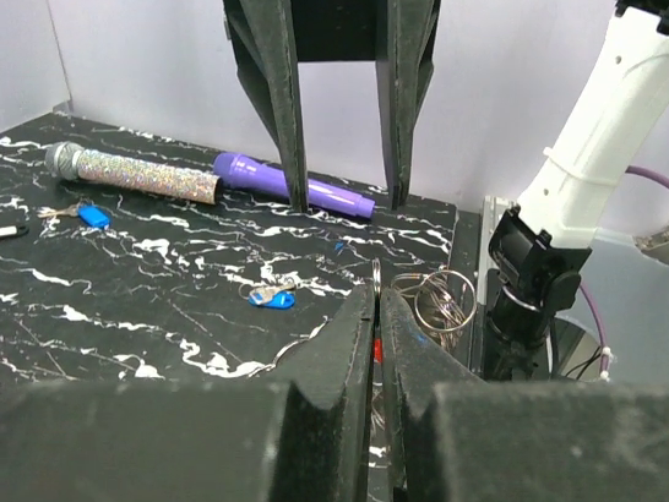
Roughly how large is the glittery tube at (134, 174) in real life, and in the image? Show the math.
Real size ≈ 18.7 cm
Edge pixels: (76, 163), (216, 190)
Size in the image = √((216 - 76)² + (190 - 163)²) = 143 px
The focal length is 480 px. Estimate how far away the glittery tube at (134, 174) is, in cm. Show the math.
Distance = focal length × real size / size in the image = 480 × 18.7 / 143 = 62.8 cm
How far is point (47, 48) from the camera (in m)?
0.77
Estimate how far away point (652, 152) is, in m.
0.68
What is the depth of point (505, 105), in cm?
68.4
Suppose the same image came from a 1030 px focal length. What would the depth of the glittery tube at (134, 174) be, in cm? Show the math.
Distance = focal length × real size / size in the image = 1030 × 18.7 / 143 = 134.7 cm
